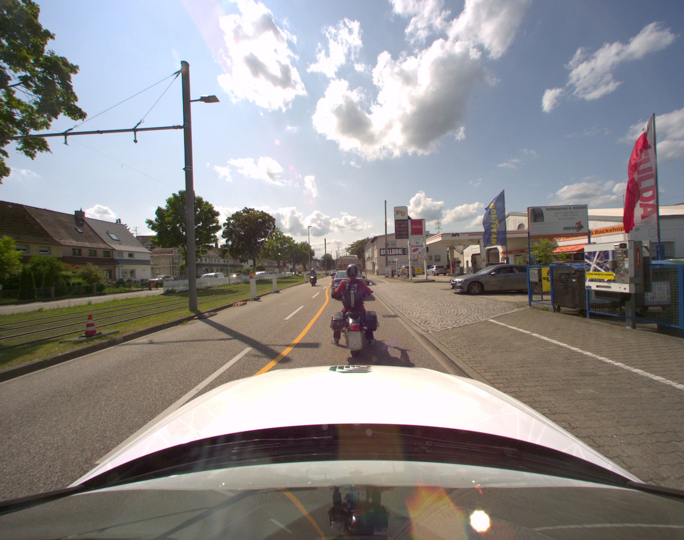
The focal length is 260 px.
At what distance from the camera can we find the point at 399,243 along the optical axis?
49.6m

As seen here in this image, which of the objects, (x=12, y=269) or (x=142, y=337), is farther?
(x=12, y=269)

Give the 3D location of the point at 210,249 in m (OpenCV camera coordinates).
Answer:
(-14.84, -2.10, 27.79)

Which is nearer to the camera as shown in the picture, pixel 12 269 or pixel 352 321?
pixel 352 321

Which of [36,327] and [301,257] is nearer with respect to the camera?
[36,327]

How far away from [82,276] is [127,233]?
23484 millimetres

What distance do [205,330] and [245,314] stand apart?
2.52 m

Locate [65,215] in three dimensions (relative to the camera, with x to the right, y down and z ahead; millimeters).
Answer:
(-37820, -7032, 34369)

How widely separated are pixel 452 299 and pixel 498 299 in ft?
5.45

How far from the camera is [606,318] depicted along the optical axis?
21.2 ft

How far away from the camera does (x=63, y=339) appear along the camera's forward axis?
663cm

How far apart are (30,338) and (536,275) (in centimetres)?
1447

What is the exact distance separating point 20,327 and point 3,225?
30939 millimetres

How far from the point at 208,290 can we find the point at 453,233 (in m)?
25.9

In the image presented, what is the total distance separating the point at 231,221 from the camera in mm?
41961

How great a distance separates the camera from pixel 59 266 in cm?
2287

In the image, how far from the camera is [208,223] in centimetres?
2427

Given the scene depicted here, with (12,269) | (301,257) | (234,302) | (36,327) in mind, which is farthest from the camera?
(301,257)

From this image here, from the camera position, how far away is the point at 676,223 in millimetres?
20295

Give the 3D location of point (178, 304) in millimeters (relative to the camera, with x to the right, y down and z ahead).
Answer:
(-9147, 1927, 13881)

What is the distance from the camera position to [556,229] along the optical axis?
825 centimetres

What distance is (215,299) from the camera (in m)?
15.6

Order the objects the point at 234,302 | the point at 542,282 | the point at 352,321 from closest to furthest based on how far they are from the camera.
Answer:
the point at 352,321 < the point at 542,282 < the point at 234,302
